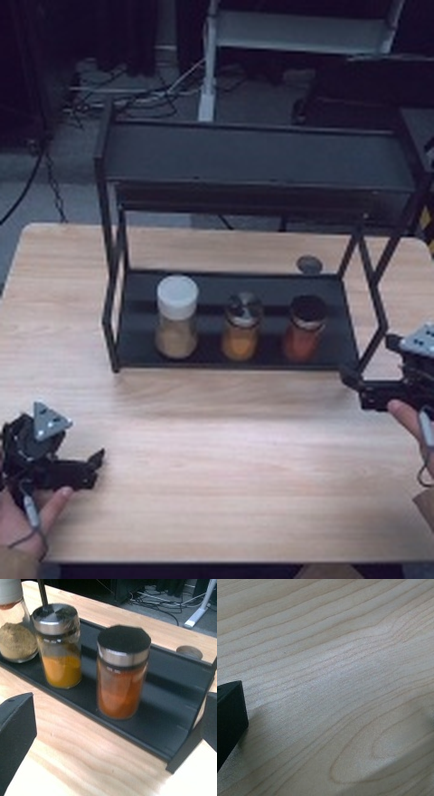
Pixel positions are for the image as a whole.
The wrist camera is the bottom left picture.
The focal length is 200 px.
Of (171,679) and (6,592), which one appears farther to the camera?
(171,679)

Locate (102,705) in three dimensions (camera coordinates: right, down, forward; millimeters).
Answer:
(-8, 23, 249)

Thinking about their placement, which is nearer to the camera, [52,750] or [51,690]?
[52,750]

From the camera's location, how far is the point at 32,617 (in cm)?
22.3

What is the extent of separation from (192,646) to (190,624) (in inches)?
62.19

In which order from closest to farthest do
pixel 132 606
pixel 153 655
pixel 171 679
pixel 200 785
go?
1. pixel 200 785
2. pixel 171 679
3. pixel 153 655
4. pixel 132 606

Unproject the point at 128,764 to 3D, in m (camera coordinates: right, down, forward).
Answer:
(0.023, 0.090, 0.229)

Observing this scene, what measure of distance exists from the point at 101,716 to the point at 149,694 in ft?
0.264

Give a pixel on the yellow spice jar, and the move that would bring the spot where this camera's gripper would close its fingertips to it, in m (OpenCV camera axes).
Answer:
(58, 647), offset (-0.065, -0.058, 0.124)

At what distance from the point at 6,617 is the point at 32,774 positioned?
0.209 meters

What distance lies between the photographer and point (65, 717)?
0.267 metres

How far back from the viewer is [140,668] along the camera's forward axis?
0.655ft

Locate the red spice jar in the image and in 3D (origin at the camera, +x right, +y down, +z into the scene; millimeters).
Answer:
(122, 672), at (14, -15, 198)

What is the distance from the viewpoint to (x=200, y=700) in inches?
11.23

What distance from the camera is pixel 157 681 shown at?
307 millimetres

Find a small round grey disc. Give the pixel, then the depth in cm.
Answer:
(189, 652), 38.1 cm

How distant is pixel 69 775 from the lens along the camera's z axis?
216 mm

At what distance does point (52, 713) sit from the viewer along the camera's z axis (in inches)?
10.68

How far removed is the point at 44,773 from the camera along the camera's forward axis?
215 millimetres

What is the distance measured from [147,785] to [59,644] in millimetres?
189
